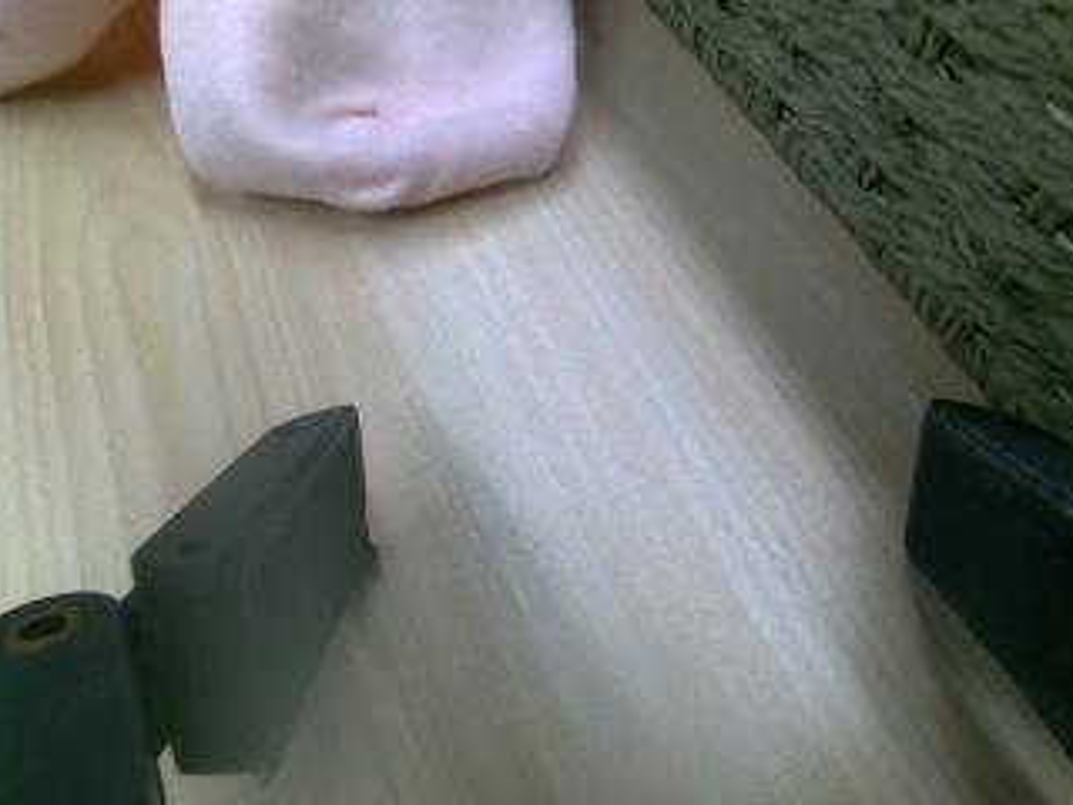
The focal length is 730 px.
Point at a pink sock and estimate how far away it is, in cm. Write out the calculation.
Position in the image: (363, 105)
Edge pixels: (172, 105), (571, 105)
Size in the image = 571 - 172 = 399 px
Real size ≈ 6.8 cm
Distance = focal length × real size / size in the image = 730 × 6.8 / 399 = 12.4 cm
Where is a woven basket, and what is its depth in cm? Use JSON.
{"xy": [1034, 142], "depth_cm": 8.7}
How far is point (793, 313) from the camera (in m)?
0.12
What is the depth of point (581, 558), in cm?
10.5
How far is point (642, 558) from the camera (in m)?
0.10
